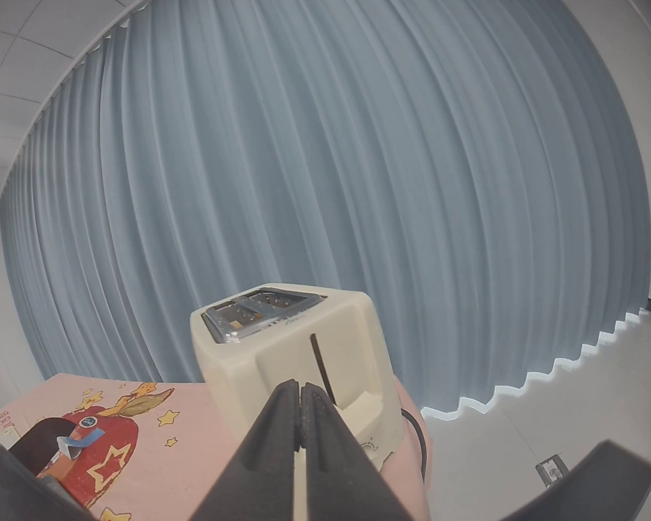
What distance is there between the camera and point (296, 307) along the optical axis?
0.565 feet

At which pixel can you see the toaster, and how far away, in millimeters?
(234,370), 101 millimeters

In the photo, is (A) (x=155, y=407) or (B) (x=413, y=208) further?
(B) (x=413, y=208)

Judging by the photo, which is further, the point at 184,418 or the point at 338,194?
the point at 338,194

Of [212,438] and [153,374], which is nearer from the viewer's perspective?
[212,438]

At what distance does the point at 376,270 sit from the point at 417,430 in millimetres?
668

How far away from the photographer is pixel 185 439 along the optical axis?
209 millimetres

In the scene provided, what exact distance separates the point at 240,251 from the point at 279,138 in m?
0.465

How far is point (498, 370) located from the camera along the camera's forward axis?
80.5 centimetres

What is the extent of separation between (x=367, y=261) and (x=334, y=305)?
0.715m

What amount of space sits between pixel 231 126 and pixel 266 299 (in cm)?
81.6

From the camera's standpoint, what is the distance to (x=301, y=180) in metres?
0.771

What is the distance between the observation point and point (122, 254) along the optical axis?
2.722 feet

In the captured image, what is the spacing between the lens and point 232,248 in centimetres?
81.0

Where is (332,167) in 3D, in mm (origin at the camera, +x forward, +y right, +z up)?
(782, 29, 338)

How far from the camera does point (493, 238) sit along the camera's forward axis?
0.731 metres

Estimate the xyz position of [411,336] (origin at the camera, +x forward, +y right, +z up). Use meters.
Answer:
(0.853, 0.352, -0.304)

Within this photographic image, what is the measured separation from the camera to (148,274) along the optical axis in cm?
89.2
